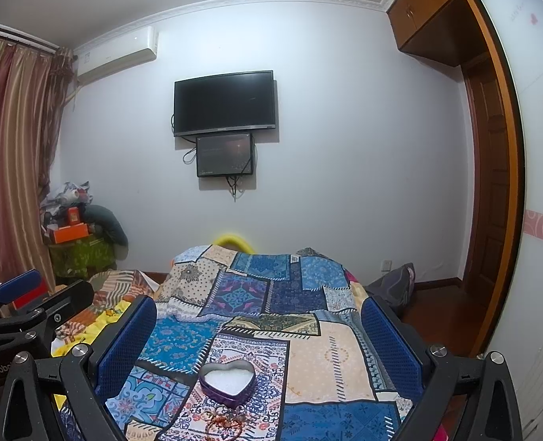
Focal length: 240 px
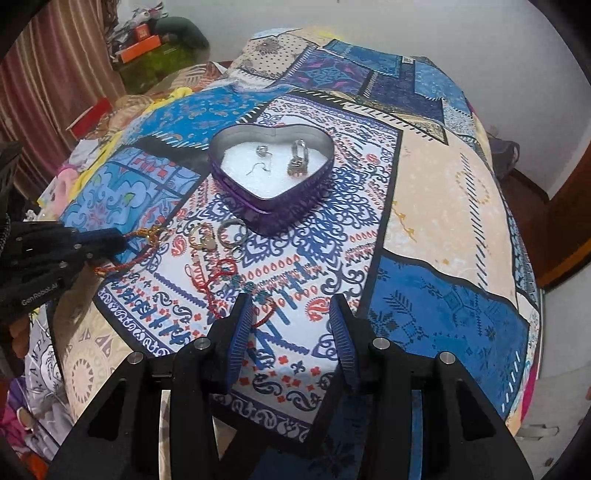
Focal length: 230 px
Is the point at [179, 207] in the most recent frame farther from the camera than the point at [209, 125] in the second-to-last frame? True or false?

False.

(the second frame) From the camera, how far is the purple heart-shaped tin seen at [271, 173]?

~16 cm.

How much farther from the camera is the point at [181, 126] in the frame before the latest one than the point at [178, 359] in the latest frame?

150 cm.

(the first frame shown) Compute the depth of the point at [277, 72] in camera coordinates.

~156 cm.

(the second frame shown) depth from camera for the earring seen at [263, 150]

~17 cm.

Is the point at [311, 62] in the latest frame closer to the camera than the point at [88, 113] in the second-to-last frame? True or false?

True.

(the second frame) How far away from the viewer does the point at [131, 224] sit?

~18 cm.

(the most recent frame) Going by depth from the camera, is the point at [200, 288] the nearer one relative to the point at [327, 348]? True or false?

False.

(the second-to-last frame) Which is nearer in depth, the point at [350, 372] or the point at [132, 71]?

The point at [350, 372].

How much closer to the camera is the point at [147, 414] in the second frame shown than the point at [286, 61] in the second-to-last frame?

150 cm.

